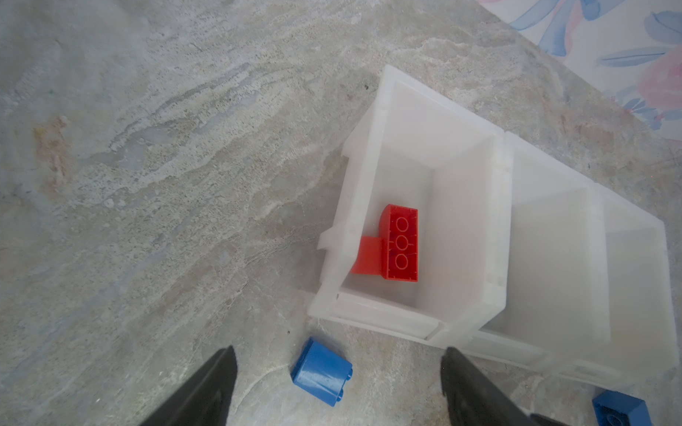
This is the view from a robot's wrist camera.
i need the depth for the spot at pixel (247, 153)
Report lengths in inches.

8.6in

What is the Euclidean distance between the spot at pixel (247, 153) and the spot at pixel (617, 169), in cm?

57.2cm

